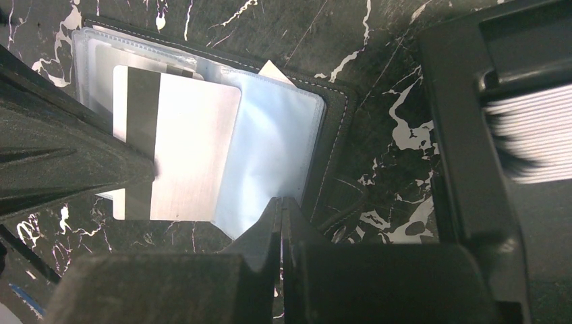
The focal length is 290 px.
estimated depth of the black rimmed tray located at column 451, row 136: 6.4cm
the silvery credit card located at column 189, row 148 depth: 14.9cm
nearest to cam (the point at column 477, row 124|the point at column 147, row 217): the point at column 477, row 124
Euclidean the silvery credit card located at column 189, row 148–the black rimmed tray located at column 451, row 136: 12.0cm
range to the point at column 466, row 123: 6.4cm
